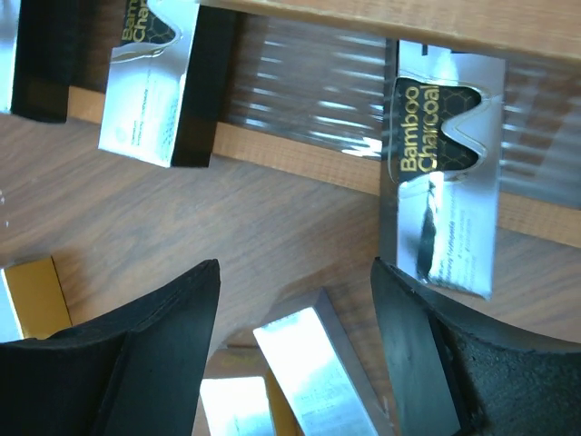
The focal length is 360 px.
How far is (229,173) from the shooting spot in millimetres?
251

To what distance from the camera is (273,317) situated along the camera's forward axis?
22.8cm

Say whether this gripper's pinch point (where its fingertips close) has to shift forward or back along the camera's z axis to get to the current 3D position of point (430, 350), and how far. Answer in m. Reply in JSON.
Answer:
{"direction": "back", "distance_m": 0.066}

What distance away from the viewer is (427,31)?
7.3cm

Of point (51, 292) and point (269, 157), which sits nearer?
point (269, 157)

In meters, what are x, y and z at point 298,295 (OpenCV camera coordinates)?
(0.000, 0.051, 0.253)

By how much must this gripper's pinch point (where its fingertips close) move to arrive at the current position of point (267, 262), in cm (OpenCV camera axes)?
(-2.0, 1.0, 10.5)

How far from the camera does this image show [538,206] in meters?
0.192

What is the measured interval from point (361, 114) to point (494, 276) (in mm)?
133

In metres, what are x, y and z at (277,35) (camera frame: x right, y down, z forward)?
(-0.013, -0.120, 0.227)

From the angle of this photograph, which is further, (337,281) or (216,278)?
(337,281)

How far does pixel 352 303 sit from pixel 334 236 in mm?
48

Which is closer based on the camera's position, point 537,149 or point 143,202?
point 537,149

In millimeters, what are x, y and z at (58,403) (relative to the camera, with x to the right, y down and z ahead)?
(-38, 29, 56)

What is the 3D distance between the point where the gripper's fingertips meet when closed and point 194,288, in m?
0.047

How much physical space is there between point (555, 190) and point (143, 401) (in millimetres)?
232

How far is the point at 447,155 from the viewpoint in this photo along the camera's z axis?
155mm

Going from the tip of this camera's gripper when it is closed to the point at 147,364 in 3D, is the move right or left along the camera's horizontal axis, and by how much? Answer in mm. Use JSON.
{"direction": "left", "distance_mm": 33}

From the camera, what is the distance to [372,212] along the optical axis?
23.5 cm

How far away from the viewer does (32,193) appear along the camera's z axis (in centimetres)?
28.8

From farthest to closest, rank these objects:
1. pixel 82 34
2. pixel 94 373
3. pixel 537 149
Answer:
pixel 82 34, pixel 537 149, pixel 94 373

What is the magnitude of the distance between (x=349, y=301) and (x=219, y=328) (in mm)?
101

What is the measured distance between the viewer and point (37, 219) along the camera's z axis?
290 mm

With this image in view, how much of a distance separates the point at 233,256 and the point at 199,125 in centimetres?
9.7

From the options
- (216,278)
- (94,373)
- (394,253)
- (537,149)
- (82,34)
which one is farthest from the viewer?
(82,34)

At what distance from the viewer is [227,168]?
0.823ft

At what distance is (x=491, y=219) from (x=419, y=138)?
4.7cm
